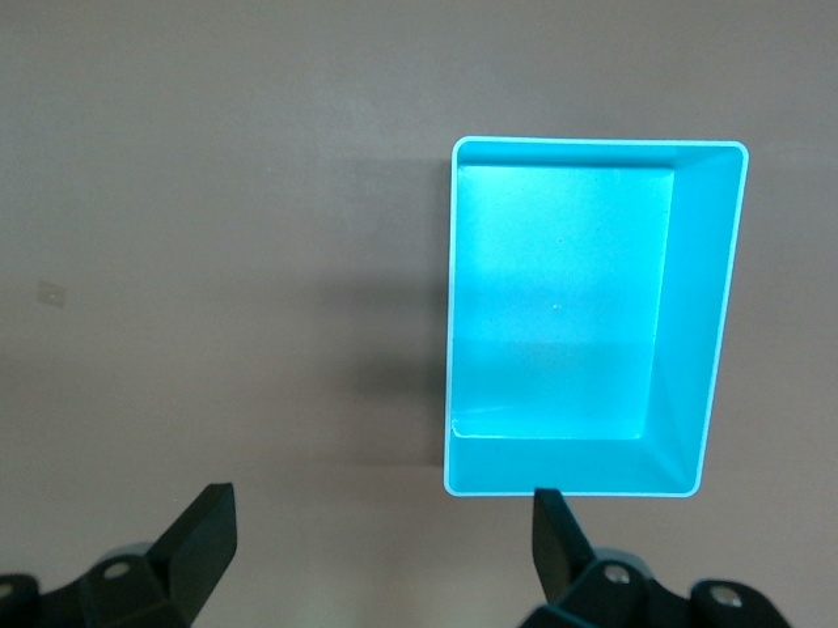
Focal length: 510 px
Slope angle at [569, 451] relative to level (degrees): 87
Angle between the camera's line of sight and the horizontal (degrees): 78
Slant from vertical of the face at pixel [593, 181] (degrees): 90
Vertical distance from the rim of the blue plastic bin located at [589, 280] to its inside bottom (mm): 99
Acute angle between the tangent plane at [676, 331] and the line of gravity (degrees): 3
